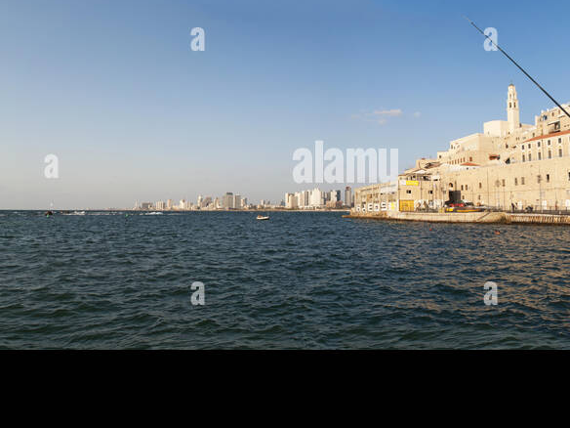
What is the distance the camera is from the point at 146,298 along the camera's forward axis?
14261mm

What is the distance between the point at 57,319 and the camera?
1209 cm

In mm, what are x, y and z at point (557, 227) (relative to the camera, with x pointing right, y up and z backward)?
(30609, -1492, -47529)

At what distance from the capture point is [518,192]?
68931 mm

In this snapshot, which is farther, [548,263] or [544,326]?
[548,263]

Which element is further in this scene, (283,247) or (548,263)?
(283,247)

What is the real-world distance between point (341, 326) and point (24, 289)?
1101 centimetres

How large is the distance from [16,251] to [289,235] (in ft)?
81.1

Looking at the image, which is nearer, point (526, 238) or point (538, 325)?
point (538, 325)

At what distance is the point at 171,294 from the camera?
1476 cm

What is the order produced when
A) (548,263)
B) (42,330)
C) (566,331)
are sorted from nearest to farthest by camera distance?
(566,331) < (42,330) < (548,263)

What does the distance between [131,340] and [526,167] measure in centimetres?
7106

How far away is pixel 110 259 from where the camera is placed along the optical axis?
25.3 m

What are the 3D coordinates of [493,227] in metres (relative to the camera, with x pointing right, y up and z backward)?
(25.70, -1.63, -53.11)

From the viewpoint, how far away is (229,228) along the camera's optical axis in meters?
67.9

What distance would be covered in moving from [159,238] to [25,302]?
29512mm

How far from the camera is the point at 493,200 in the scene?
74.6 meters

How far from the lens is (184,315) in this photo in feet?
39.5

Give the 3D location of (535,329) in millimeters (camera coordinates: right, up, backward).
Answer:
(5507, -2534, -9381)

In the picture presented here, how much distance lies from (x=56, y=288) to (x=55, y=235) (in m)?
36.6

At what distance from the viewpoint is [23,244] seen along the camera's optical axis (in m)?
36.5

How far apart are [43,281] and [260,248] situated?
15666mm

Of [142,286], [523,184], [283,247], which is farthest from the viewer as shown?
[523,184]
